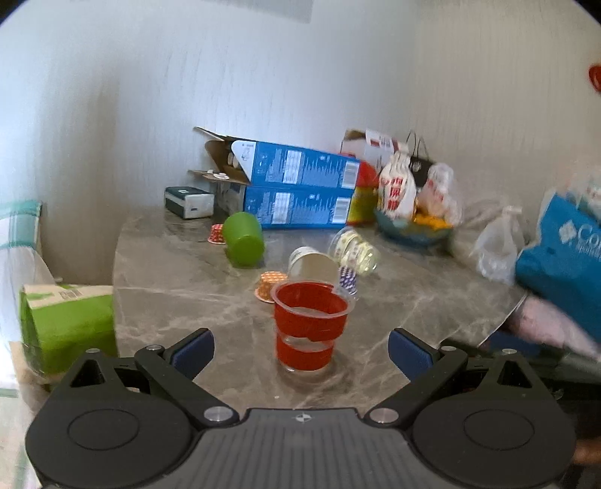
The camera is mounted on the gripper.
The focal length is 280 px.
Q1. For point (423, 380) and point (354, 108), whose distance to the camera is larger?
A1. Point (354, 108)

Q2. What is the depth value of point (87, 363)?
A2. 71 millimetres

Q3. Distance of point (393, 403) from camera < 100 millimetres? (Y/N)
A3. Y

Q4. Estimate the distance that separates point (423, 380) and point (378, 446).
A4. 32 millimetres

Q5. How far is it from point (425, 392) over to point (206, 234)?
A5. 570 millimetres

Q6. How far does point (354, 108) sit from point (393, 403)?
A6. 1107 millimetres

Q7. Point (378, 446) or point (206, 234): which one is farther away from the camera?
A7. Point (206, 234)

